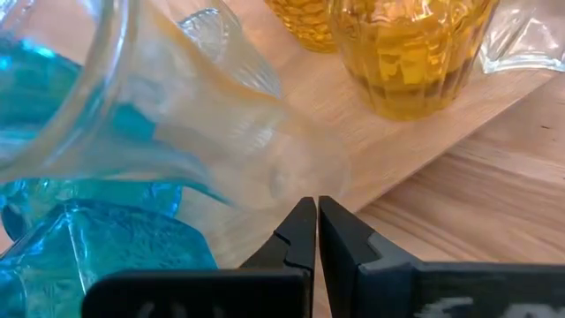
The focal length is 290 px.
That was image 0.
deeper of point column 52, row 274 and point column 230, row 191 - point column 230, row 191
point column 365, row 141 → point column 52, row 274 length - 15.6 centimetres
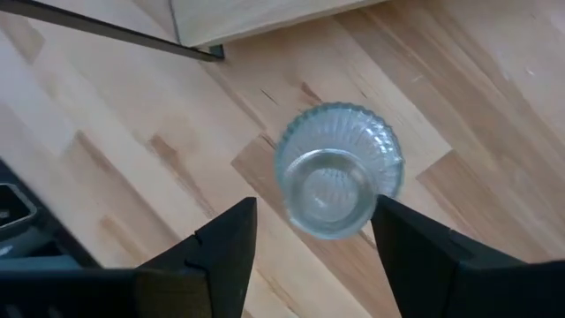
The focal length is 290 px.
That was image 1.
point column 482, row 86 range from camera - 18.7 centimetres
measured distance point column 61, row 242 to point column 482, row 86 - 39.7 centimetres
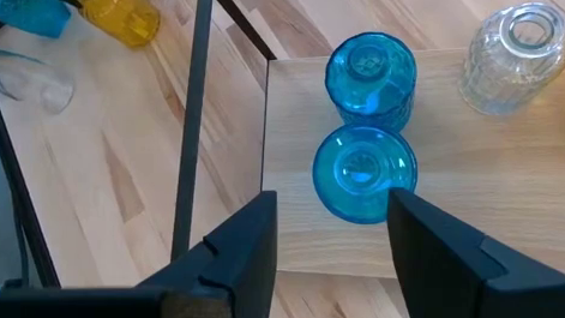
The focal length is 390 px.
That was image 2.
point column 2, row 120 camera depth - 52.7 centimetres
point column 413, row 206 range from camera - 9.1 centimetres
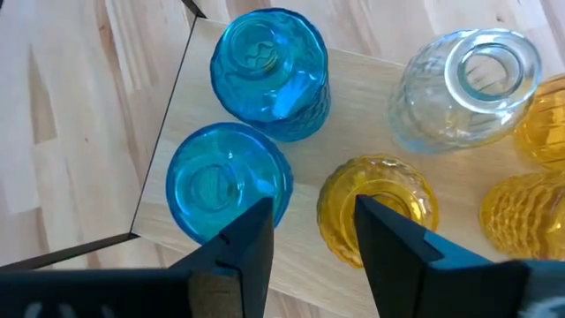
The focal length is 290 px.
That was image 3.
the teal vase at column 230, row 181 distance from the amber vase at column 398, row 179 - 7.9 centimetres
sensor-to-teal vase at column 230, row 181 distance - 13.9 centimetres
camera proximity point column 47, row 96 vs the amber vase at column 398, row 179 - the amber vase at column 398, row 179
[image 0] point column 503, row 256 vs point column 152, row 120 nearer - point column 152, row 120
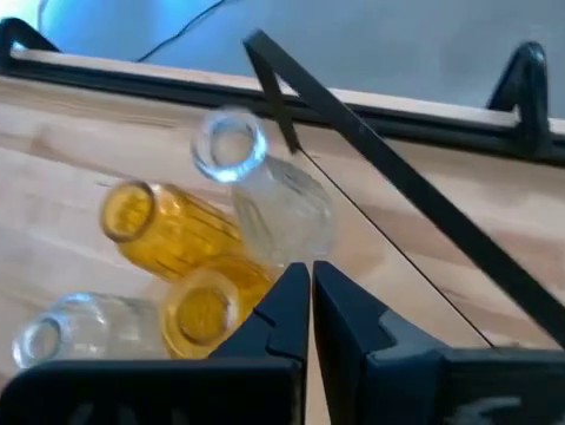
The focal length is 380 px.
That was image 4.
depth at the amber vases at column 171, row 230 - 21.9 centimetres
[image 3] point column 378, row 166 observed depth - 13.7 centimetres
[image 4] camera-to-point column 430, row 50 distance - 130.5 centimetres
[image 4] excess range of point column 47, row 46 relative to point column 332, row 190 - 22.0 centimetres
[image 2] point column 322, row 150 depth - 26.8 centimetres
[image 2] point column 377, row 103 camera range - 25.6 centimetres
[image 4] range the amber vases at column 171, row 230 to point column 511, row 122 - 28.2 centimetres
